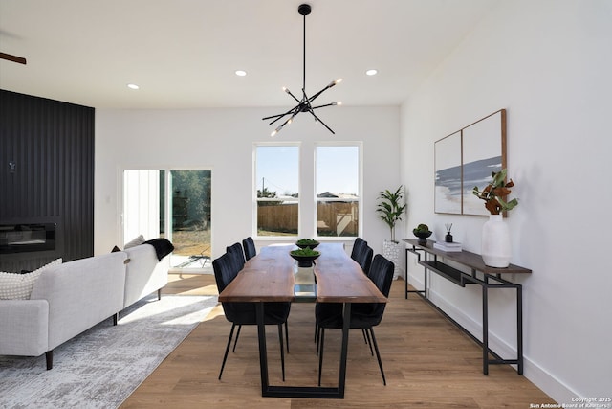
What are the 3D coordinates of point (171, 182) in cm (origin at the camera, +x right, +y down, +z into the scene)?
(-252, -41, 493)

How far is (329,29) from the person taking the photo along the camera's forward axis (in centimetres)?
260

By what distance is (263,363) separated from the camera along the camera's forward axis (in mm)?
1795

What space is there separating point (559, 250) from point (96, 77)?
5.37 meters

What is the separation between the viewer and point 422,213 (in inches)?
152

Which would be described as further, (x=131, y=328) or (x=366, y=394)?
(x=131, y=328)

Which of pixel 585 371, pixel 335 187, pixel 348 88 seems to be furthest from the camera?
pixel 335 187

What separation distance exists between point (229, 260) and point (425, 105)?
3337mm

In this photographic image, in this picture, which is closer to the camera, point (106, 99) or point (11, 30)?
point (11, 30)

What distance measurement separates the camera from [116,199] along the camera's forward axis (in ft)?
16.1

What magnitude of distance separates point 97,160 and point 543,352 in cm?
660

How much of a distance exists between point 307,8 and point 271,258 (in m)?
2.34

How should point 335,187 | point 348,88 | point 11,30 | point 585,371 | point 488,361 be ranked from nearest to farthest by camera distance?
point 585,371 → point 488,361 → point 11,30 → point 348,88 → point 335,187

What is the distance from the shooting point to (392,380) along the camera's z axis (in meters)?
1.96

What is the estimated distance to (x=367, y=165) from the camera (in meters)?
4.75

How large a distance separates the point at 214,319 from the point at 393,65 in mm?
3775

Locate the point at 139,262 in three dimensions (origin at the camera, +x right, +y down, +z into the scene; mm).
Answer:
(-1937, 677, 3049)

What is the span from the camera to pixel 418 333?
2.67 meters

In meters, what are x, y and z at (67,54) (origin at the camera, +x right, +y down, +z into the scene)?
(-2.80, -1.76, 3.08)

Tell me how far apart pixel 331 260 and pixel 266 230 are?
2.49m

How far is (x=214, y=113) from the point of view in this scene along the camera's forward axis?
4828 millimetres

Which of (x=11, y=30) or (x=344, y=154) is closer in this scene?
(x=11, y=30)

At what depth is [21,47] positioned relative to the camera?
2.94 metres
